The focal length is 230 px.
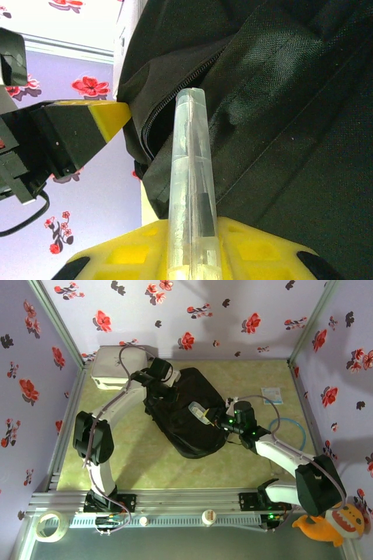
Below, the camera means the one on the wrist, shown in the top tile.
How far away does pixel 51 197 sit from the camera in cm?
66.0

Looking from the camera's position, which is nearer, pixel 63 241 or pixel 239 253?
pixel 239 253

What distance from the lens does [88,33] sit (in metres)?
0.689

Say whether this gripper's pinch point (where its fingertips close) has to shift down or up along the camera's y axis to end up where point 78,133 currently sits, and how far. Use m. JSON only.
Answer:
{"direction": "up", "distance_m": 0.042}

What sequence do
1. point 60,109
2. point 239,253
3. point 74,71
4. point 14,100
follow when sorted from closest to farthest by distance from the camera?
1. point 239,253
2. point 60,109
3. point 14,100
4. point 74,71

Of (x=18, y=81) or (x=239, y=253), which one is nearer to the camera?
(x=239, y=253)

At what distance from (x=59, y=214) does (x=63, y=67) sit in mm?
465

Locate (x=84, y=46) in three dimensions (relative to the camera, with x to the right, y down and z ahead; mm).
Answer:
(-346, -311, 749)

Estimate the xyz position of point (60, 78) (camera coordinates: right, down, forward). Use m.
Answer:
(-0.412, -0.200, 0.725)

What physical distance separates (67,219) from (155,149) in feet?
2.070

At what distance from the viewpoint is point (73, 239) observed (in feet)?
2.180

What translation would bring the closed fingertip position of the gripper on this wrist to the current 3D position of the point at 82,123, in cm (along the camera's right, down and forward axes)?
(-8.8, -5.0, 9.2)

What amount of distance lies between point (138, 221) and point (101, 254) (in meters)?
0.745

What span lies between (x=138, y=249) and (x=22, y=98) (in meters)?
0.782

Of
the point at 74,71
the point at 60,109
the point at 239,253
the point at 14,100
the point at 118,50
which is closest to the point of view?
the point at 239,253

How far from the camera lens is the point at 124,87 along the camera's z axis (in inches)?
8.08

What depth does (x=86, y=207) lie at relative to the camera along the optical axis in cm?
69.6

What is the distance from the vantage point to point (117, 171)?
0.755 metres

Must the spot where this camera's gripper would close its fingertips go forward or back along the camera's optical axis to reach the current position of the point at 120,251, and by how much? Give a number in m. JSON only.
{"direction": "back", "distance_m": 0.022}

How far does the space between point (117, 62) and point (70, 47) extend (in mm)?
261

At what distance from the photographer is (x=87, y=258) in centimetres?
6.3

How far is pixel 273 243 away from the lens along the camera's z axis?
0.224 feet

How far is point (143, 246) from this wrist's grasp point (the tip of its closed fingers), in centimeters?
2.8

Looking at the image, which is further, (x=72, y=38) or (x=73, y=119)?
(x=72, y=38)

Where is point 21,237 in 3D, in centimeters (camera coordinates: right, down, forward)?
(-45.4, 26.4, 61.3)

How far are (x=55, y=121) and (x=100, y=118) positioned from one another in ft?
0.111

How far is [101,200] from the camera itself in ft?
2.356
